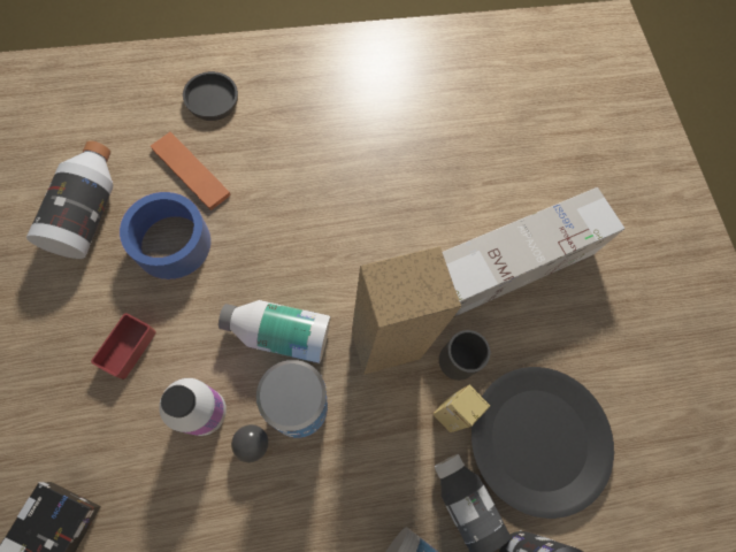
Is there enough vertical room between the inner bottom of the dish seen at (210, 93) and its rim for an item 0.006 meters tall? Yes
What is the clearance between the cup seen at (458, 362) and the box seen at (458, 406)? Approximately 0.022 meters
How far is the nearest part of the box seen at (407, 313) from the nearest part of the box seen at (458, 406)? Approximately 0.055 meters
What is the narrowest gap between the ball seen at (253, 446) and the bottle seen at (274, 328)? Approximately 0.081 meters
